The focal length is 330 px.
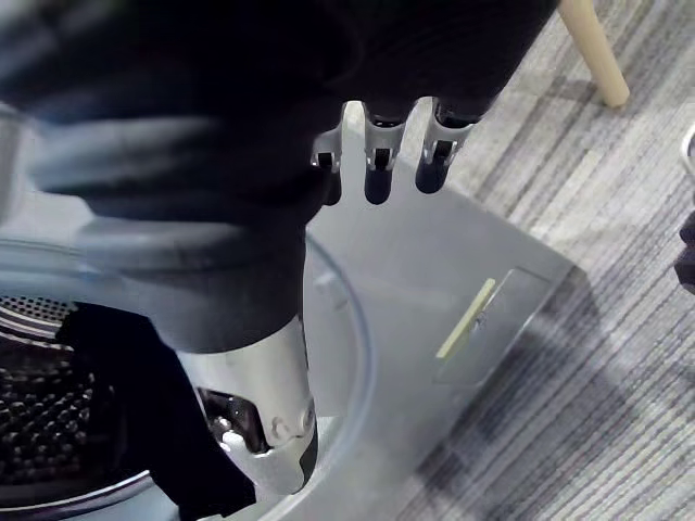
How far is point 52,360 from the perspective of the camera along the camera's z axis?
0.624 meters

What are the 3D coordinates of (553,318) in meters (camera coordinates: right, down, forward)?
(0.259, 0.055, 0.395)

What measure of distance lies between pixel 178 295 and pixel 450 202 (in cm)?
23.5

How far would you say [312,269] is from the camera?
23.0cm

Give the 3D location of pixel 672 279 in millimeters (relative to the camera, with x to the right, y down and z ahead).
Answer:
(329, 7, 318)

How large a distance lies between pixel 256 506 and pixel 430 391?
208 millimetres

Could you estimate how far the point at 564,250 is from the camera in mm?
404

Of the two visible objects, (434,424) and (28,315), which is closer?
(434,424)

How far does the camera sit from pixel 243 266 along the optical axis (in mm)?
61

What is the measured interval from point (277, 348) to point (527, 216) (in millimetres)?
469

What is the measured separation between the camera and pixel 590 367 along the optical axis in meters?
0.357

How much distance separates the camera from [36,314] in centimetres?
62.5

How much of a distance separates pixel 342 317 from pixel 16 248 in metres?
0.190

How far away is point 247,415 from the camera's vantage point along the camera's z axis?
0.225 ft

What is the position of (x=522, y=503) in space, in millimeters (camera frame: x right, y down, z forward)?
(215, 269, 380)

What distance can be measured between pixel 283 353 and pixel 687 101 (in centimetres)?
49.2

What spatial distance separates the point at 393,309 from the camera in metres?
0.275

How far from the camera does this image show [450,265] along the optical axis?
0.935 feet

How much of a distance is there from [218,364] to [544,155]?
51.3 centimetres

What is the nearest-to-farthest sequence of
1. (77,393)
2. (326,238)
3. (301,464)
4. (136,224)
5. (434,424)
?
(136,224) → (301,464) → (326,238) → (434,424) → (77,393)

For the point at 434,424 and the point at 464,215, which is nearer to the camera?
the point at 464,215

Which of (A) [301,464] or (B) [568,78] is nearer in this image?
(A) [301,464]

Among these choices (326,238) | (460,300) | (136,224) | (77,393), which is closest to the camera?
(136,224)
